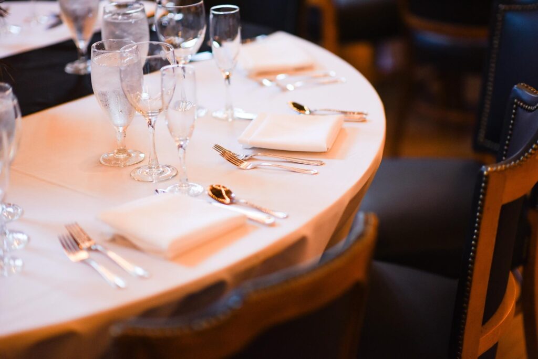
Camera-wise, the silver spoon located at (230, 198) or the chair seat cushion located at (423, 211), which is closer? -> silver spoon
From where this photo was taken, how far away is the folded white napkin located at (170, 222) (feet)? Number only. -> 3.9
Which is bigger, really: the stemmed glass located at (147, 97) or the silver fork located at (275, 156)? -> stemmed glass
